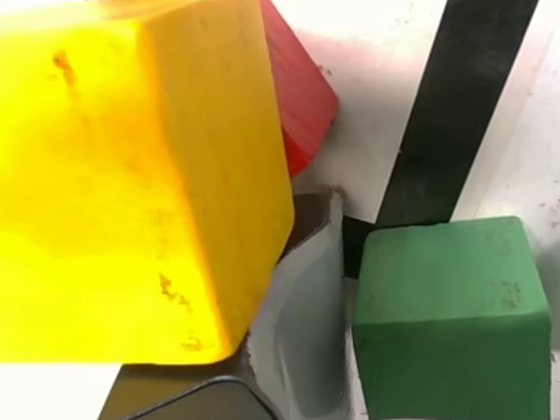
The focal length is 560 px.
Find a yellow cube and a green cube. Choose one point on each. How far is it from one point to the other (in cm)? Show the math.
Yellow cube: at (83, 175), depth ≈ 5.7 cm
Green cube: at (453, 320), depth ≈ 11.0 cm
Offset across the image ≈ 5.4 cm
Depth offset = 11.0 − 5.7 = 5.3 cm
Total distance = √(offset across the image² + depth offset²) = √(5.4² + 5.3²) = 7.6 cm
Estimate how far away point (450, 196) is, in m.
0.140
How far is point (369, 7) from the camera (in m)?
0.120
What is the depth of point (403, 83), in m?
0.128
